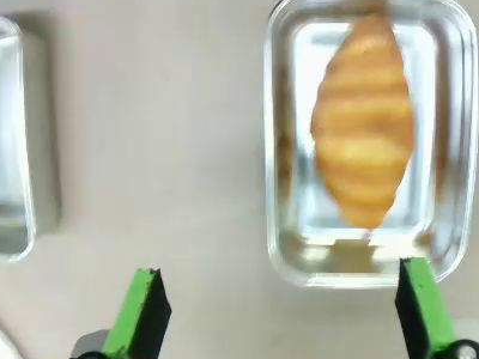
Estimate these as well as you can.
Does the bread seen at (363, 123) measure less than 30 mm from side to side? No.
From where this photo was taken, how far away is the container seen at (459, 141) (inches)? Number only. 10.2
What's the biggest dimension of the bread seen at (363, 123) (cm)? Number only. 13.6
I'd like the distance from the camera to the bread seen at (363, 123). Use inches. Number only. 10.1
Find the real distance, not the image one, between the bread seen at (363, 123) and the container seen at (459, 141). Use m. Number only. 0.066
